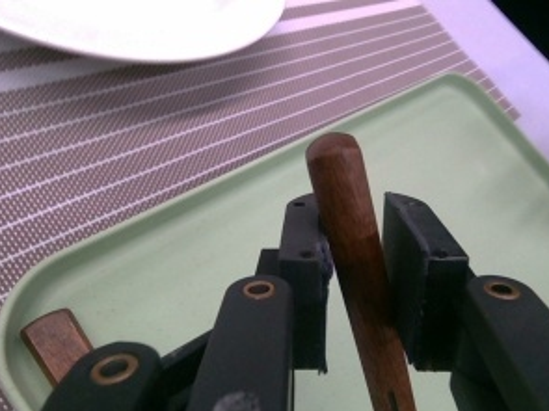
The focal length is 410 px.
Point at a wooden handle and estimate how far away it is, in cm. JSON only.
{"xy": [348, 224], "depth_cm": 8.5}
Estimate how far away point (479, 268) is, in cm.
26.5
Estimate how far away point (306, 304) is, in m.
0.079
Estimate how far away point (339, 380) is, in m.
0.189
